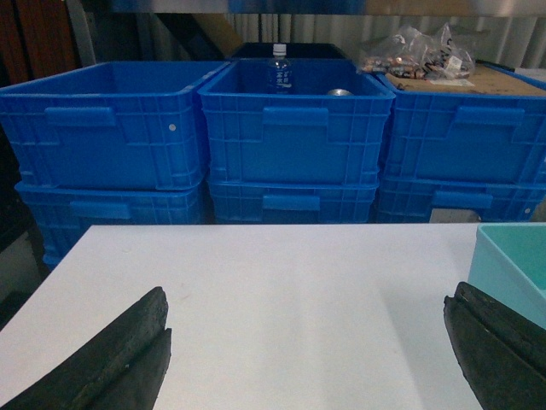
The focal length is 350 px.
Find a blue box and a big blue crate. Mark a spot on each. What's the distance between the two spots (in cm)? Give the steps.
Blue box: at (444, 136), depth ≈ 60.4 cm
Big blue crate: at (304, 137), depth ≈ 57.5 cm
Gap across the image ≈ 24.9 cm
Depth gap = 60.4 - 57.5 = 2.9 cm
Distance = √(gap across the image² + depth gap²) = √(24.9² + 2.9²) = 25.1 cm
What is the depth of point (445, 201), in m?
0.651
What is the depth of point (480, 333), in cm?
8.7
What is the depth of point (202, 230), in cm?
58.1
